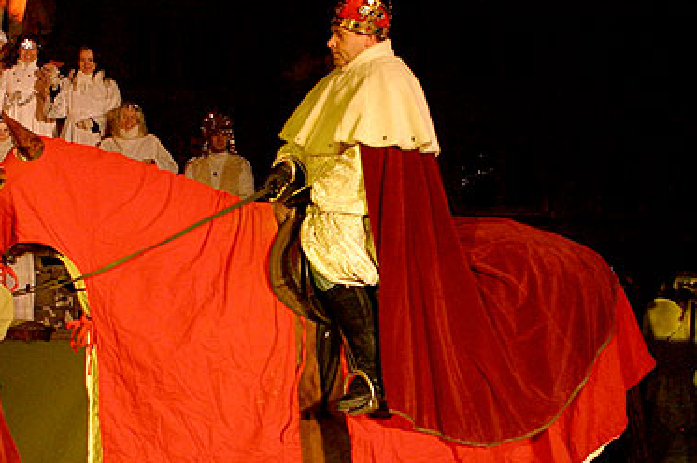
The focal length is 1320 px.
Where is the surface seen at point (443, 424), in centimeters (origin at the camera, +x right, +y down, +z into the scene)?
(46, 94, 644)

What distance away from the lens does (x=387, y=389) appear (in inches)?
249

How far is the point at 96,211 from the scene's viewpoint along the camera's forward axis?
6135mm

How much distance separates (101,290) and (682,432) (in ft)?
19.2

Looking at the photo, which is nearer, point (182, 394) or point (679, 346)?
point (182, 394)

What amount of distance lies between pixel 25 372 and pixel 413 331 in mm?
2791

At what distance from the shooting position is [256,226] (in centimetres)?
648

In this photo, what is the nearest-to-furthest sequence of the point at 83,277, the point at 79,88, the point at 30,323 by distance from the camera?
the point at 83,277 < the point at 30,323 < the point at 79,88

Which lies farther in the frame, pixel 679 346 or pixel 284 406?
pixel 679 346

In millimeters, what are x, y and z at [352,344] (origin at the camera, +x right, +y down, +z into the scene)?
(18, 547, 6415)

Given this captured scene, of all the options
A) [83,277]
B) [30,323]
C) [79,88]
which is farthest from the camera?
[79,88]

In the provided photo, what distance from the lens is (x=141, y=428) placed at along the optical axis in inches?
239

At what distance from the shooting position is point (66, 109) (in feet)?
46.6

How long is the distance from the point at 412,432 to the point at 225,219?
4.57ft

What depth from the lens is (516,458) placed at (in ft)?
22.5

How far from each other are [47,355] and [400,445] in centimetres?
255

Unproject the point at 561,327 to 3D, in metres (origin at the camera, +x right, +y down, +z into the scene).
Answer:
(1.13, 0.51, 7.05)

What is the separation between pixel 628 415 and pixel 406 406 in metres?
2.30

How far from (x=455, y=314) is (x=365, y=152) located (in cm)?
92

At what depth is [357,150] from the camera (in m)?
6.50

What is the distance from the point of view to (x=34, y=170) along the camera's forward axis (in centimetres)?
600

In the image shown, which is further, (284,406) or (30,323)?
(30,323)

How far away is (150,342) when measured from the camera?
20.0 ft
